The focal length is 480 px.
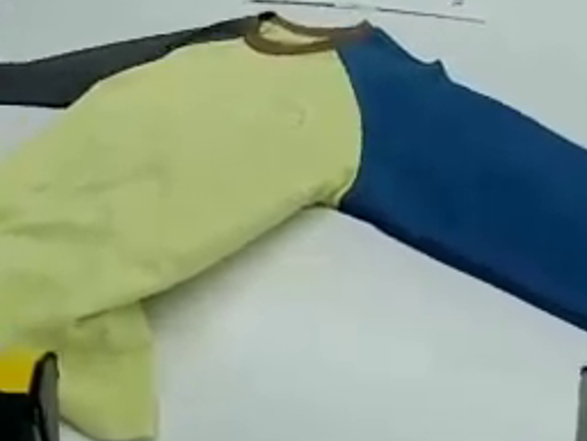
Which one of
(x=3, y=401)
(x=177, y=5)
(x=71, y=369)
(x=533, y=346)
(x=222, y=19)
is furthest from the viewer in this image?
(x=177, y=5)

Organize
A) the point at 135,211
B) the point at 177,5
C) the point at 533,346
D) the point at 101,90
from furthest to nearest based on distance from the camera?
the point at 177,5 > the point at 101,90 > the point at 135,211 > the point at 533,346

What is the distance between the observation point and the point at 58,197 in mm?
344

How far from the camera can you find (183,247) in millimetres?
259

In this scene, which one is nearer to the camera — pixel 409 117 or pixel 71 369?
pixel 71 369

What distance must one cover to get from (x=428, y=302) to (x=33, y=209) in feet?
0.962

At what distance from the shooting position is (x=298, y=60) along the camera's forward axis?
414 mm

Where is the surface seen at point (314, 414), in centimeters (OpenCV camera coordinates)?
(0.9, 8.9, 20.8)

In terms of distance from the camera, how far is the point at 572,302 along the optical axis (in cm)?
21.0

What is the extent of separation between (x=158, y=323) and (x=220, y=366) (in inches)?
1.88

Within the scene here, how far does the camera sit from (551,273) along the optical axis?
224 millimetres

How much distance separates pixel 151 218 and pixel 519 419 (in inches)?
9.55

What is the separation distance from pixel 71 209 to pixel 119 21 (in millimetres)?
395

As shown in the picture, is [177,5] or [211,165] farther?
[177,5]

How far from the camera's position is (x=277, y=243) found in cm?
28.3

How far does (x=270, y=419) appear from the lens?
210 mm

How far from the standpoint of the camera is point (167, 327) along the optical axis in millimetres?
256

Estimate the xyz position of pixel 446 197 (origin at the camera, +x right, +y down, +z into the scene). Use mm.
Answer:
(90, -12, 274)

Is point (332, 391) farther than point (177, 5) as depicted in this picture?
No

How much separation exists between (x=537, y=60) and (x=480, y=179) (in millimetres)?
159

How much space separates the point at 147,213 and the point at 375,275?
154mm

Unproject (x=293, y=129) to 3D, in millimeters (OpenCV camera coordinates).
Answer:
(0, -65, 341)

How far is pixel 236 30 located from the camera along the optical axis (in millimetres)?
484
